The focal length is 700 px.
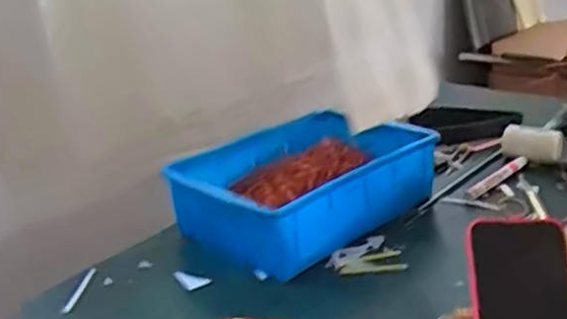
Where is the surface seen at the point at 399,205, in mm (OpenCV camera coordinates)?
(136, 54, 808)

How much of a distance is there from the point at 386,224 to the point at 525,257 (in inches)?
8.03

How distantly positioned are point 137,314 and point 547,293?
0.414 m

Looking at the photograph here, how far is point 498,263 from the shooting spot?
634mm

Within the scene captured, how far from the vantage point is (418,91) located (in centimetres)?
73.4

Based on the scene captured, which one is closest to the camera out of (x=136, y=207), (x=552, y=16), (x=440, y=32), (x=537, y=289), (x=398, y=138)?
(x=537, y=289)

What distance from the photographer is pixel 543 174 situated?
2.960 feet

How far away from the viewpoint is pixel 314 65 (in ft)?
5.784

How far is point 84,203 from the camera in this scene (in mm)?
1043

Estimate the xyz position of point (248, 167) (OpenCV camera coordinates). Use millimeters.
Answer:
(-42, 10, 852)

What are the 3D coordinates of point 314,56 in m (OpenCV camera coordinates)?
(0.076, -0.249, 1.711)

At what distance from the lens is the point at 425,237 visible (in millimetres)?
803

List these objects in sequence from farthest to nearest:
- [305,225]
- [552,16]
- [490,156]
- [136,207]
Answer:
[552,16]
[136,207]
[490,156]
[305,225]

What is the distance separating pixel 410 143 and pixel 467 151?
20.8cm

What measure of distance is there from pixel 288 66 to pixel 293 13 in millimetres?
152

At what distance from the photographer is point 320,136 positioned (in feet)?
2.836

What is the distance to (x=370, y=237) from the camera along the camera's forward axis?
2.556 ft

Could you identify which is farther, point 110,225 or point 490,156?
point 110,225

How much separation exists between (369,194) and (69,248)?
541 mm

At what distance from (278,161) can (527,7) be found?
1501 millimetres

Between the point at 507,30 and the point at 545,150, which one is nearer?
the point at 545,150

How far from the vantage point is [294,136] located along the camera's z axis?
874 mm

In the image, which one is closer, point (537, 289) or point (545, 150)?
point (537, 289)
